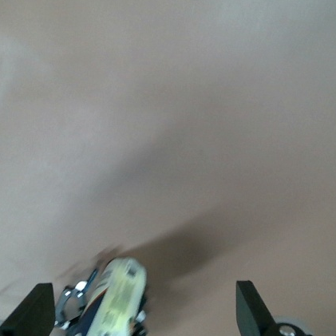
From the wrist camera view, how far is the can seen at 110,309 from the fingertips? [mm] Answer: approx. 274 millimetres
